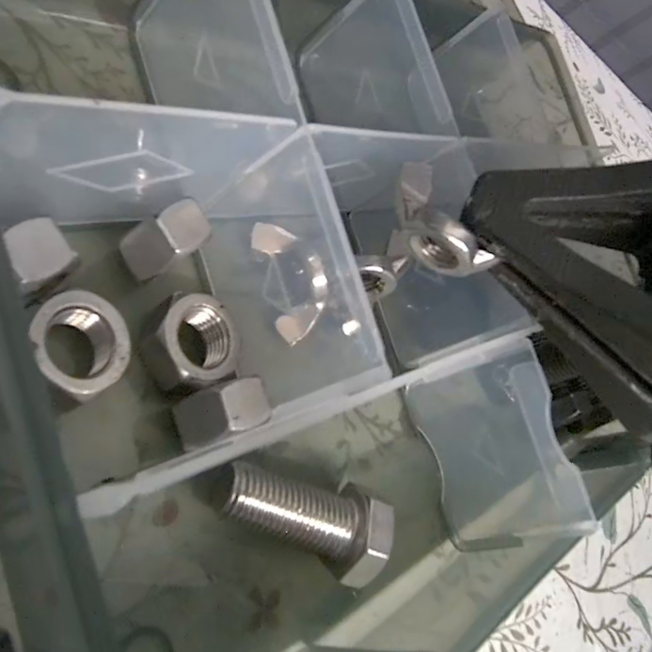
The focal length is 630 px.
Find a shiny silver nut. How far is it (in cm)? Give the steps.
Location: (177, 230)
Edge pixels: (125, 264), (205, 216)
Size in the image = sqrt((205 - 125)^2 + (264 - 216)^2) = 93 px
Physical size ≈ 2.3 cm
Depth = focal length * physical size / size in the image = 630 * 2.3 / 93 = 15.6 cm
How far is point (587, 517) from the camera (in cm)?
19.3
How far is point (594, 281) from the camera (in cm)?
14.9
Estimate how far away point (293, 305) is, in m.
0.164
